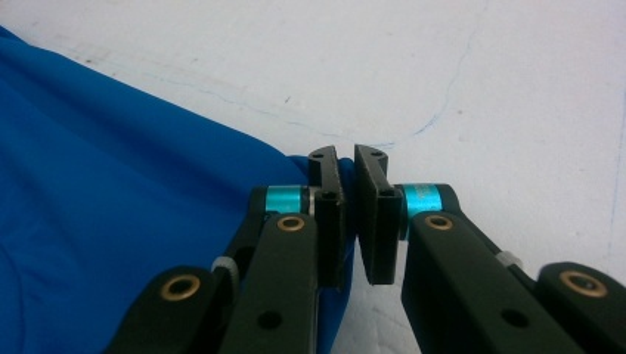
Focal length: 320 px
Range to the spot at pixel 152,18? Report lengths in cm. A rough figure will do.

24 cm

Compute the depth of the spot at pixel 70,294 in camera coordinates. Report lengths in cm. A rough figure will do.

11 cm

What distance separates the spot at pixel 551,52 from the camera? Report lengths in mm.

164 mm

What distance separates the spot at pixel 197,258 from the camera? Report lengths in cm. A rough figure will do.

11 cm

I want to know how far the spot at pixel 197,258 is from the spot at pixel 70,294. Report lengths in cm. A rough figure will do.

5 cm

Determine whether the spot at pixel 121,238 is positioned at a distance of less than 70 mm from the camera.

nope

